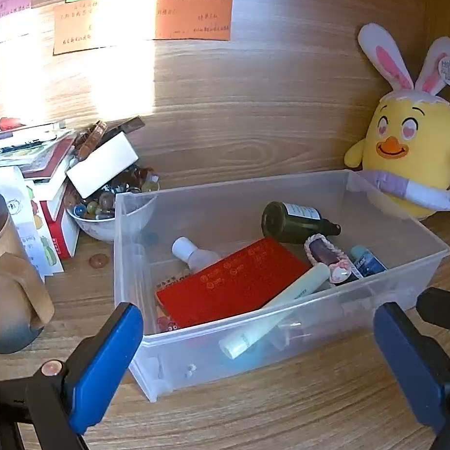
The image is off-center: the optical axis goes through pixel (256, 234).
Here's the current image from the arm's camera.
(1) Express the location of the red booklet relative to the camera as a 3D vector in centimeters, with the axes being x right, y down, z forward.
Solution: [-1.9, 4.6, 23.5]
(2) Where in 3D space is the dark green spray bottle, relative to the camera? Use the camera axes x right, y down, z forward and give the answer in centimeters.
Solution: [3.8, -0.3, 29.1]
